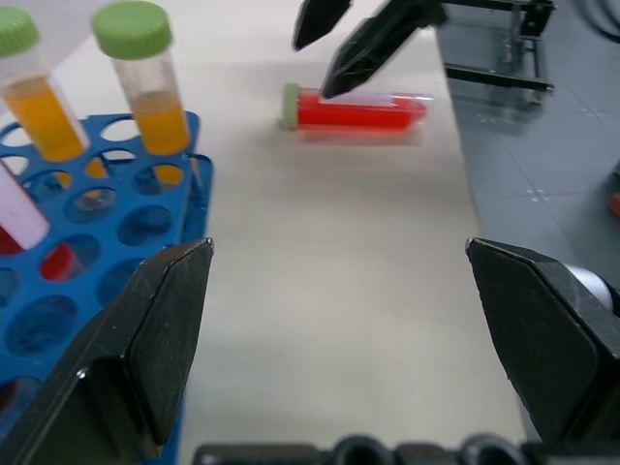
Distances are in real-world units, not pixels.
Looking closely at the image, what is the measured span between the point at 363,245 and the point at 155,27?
15.8cm

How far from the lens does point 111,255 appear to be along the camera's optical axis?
17.6 centimetres

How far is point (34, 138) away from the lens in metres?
0.211

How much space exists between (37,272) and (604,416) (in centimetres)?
20.2

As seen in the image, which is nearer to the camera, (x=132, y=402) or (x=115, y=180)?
(x=132, y=402)

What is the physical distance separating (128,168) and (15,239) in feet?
0.222

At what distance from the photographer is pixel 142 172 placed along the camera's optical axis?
217 millimetres

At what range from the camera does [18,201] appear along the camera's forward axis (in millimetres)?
166

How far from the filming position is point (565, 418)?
66 millimetres

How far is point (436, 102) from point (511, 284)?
0.297 metres

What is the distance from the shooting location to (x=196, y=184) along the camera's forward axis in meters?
0.237

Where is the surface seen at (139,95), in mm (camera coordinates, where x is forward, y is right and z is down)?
(196, -89, -72)

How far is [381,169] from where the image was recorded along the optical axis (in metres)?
0.281

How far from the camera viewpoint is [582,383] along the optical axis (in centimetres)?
6.1

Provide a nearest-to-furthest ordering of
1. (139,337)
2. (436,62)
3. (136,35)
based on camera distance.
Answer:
(139,337)
(136,35)
(436,62)

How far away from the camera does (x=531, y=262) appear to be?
0.076 meters

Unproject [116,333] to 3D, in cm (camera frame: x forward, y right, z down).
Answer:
(6.1, -3.1, 1.6)

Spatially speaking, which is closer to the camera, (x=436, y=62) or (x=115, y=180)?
(x=115, y=180)

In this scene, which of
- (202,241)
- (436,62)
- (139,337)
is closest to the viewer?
(139,337)

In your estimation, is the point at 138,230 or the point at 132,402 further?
the point at 138,230

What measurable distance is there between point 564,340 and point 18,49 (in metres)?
0.237

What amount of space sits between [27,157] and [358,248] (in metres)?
0.202

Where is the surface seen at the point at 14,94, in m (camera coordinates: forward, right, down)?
(0.189, -0.149, -0.070)
